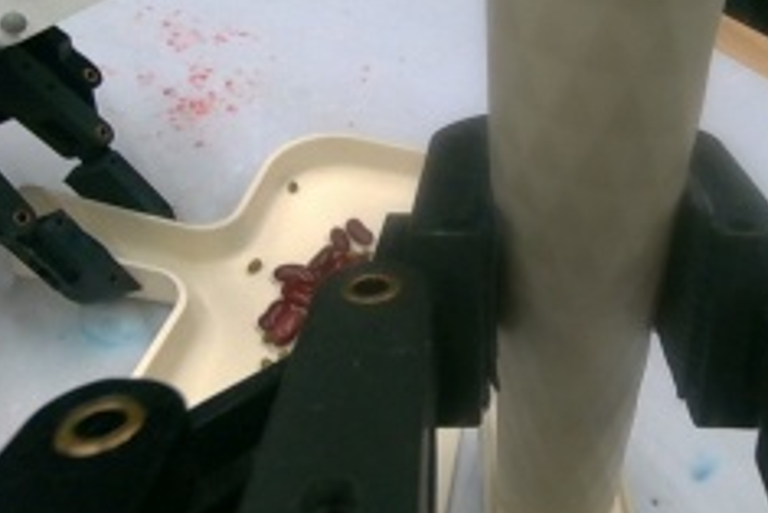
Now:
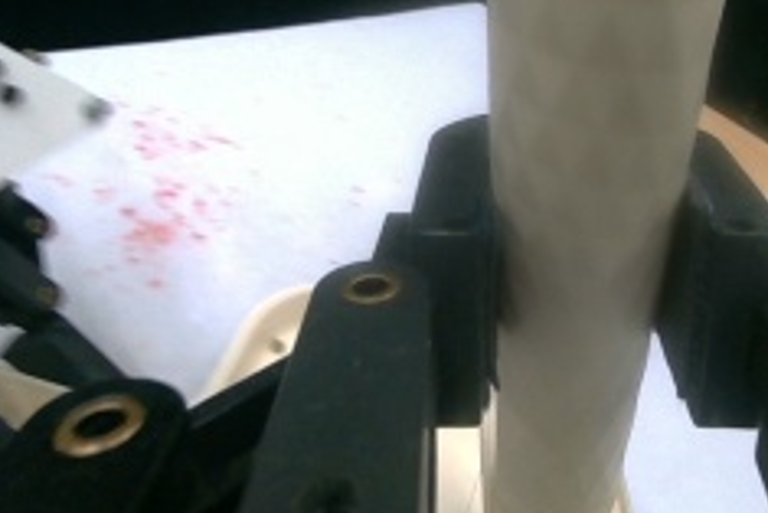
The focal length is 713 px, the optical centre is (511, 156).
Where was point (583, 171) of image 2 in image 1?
moved
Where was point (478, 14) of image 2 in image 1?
out of view
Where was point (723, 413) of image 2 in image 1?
on the gripper
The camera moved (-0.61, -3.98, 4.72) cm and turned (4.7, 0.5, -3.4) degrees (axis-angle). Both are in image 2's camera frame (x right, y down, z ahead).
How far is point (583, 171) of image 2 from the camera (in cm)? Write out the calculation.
Match in image 1: it moved, so can't triangulate
Depth by eye ~ 7.6 cm
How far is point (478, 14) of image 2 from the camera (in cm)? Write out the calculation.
Match in image 1: out of view, so can't triangulate
Depth by eye ~ 60.1 cm
